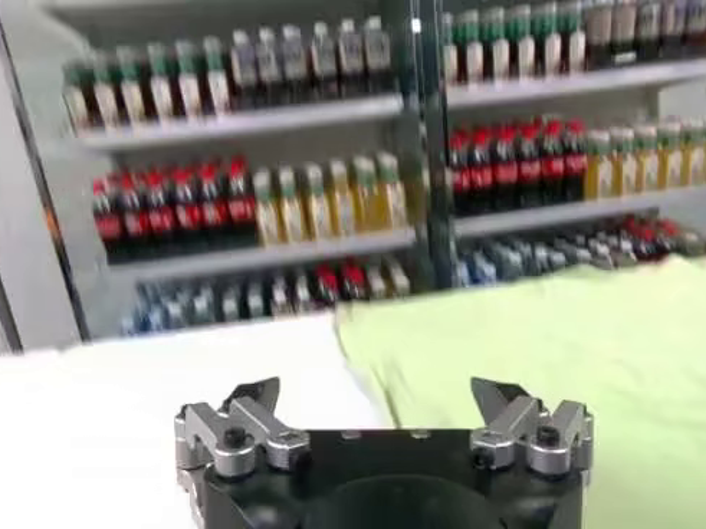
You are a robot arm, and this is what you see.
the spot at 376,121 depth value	1583 mm
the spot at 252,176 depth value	1360 mm
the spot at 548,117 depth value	1600 mm
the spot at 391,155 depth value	1397 mm
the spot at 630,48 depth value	1358 mm
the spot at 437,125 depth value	1208 mm
